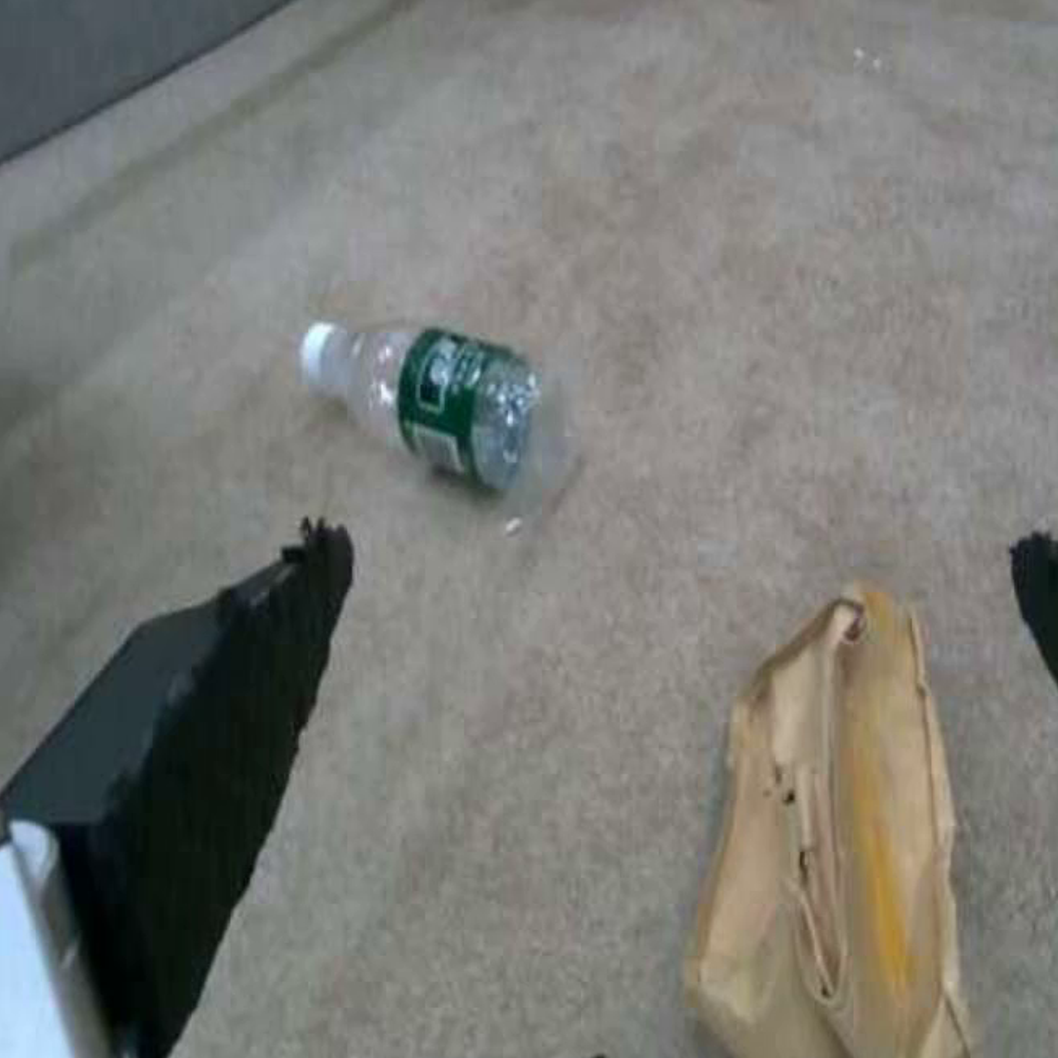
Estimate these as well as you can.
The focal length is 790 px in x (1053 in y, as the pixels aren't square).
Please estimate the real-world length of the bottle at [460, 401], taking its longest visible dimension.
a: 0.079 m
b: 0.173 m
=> b
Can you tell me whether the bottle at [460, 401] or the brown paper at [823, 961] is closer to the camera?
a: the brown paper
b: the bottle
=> a
